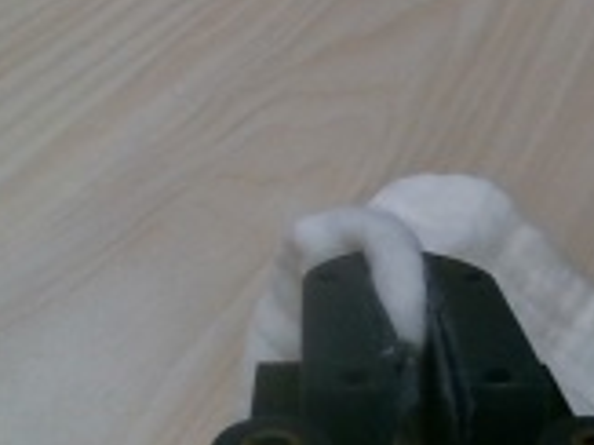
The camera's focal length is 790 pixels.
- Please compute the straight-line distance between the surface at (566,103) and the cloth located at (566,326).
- 9.6 centimetres
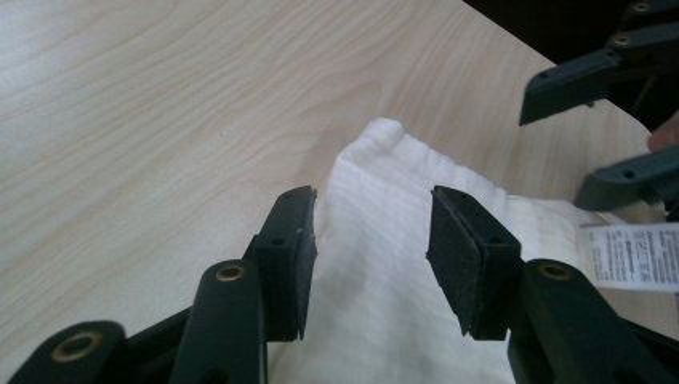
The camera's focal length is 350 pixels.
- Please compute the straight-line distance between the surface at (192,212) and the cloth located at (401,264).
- 9.1 centimetres
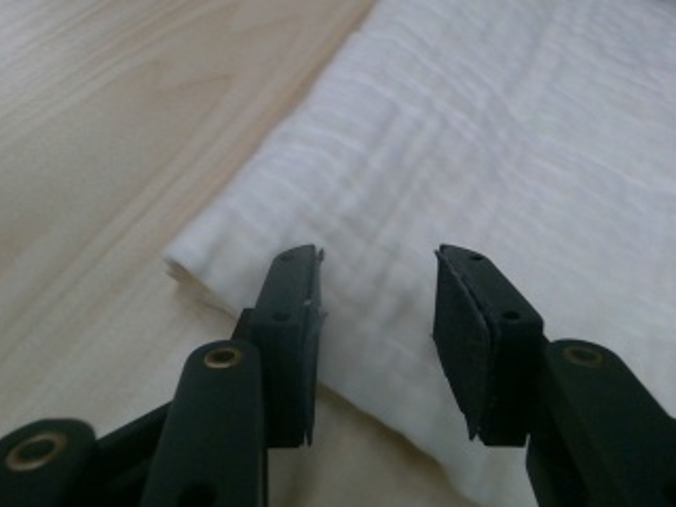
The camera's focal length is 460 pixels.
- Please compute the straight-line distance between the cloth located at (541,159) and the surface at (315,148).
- 8.0 centimetres
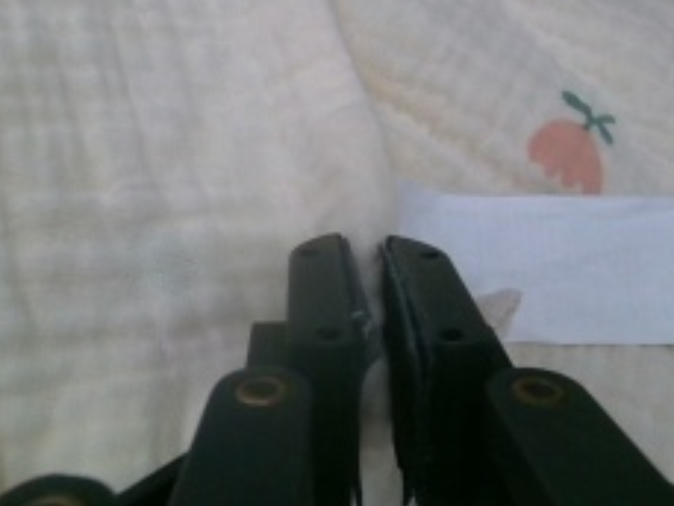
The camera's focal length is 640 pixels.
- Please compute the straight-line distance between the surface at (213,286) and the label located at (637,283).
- 7.1 centimetres
